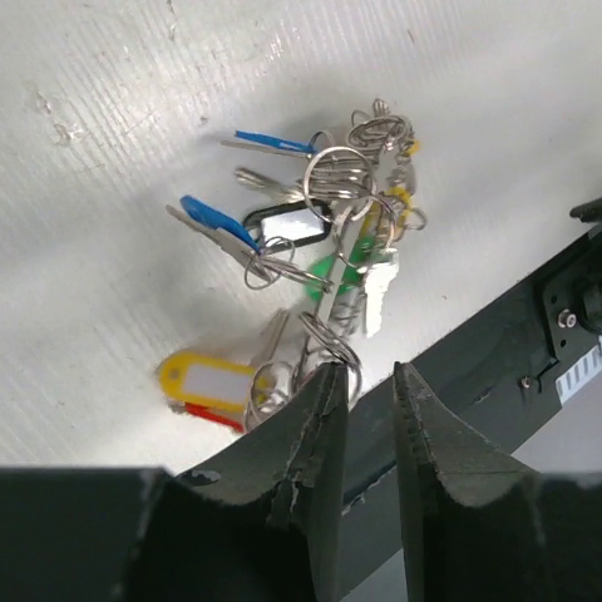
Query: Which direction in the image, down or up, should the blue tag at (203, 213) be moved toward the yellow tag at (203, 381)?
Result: Down.
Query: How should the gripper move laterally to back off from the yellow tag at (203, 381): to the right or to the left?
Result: Right.
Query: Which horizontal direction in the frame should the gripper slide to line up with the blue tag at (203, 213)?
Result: Left.
